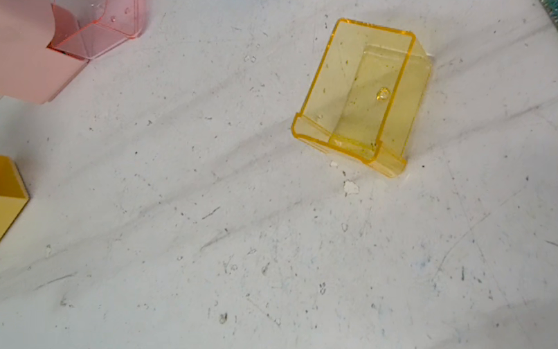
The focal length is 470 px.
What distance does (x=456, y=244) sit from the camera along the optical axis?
0.661ft

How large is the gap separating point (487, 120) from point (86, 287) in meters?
0.264

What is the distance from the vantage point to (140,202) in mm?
320

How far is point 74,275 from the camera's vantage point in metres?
0.342

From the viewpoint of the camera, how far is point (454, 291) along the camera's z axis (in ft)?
0.654

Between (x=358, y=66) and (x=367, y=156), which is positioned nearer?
(x=367, y=156)

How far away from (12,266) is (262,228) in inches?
8.24

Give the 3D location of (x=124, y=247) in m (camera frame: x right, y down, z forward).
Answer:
(-0.090, 0.040, 0.321)

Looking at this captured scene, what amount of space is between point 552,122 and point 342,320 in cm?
13.0

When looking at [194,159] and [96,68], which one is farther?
[96,68]

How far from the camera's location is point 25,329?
36.0 cm

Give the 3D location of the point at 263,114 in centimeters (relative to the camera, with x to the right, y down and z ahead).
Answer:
(-0.7, -3.3, 27.6)

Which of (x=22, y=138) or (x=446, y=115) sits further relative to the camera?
(x=22, y=138)

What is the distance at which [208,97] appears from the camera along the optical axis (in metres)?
0.303

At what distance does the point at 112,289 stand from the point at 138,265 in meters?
0.023

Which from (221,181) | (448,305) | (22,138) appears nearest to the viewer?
(448,305)

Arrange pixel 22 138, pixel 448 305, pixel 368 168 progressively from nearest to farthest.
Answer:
pixel 448 305 < pixel 368 168 < pixel 22 138

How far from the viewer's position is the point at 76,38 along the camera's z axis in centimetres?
35.6

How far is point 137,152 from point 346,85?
0.153 metres

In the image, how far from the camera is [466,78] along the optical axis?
0.685ft

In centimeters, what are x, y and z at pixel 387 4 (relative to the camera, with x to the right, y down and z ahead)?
(5.9, -8.6, 24.1)

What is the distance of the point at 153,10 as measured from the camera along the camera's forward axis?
0.349m

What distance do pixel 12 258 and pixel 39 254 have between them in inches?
1.14
